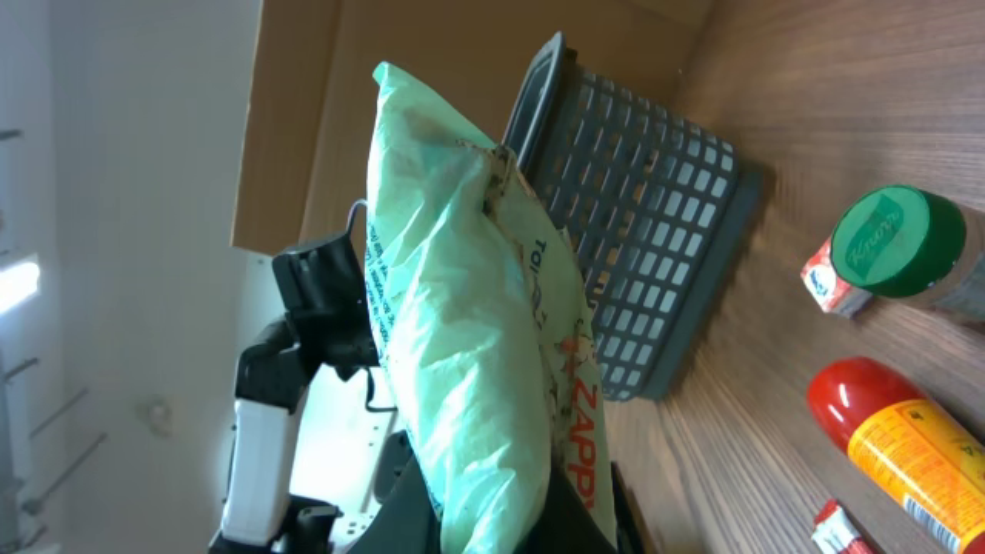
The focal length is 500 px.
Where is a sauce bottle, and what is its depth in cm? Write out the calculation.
Position in the image: (908, 445)
Edges: (880, 485), (946, 414)
Apparent size = √((946 − 880)² + (485 − 414)²) = 97 px
Actual size ≈ 5.5 cm
Depth = focal length × actual size / apparent size = 500 × 5.5 / 97 = 28.4 cm
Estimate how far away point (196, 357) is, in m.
3.40
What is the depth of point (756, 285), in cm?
52.5
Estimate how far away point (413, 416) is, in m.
0.08
